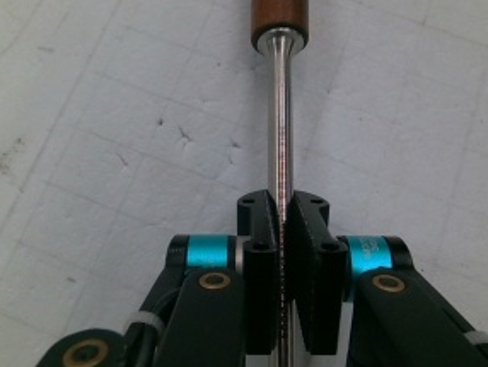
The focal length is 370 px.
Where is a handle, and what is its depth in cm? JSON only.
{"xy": [290, 19], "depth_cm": 9.6}
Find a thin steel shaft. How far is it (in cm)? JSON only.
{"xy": [280, 41], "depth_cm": 9.9}
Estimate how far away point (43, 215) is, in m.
0.113
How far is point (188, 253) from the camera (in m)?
0.079
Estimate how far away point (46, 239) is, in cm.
11.1
